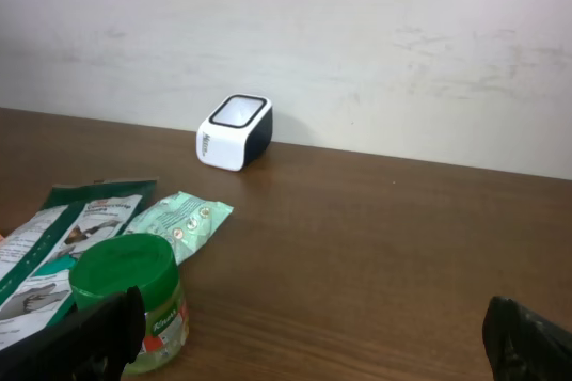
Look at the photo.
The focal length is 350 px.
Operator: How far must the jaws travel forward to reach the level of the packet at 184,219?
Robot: 0.235 meters
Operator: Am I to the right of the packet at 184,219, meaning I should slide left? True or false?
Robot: true
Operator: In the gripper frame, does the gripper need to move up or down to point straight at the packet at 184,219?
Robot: down
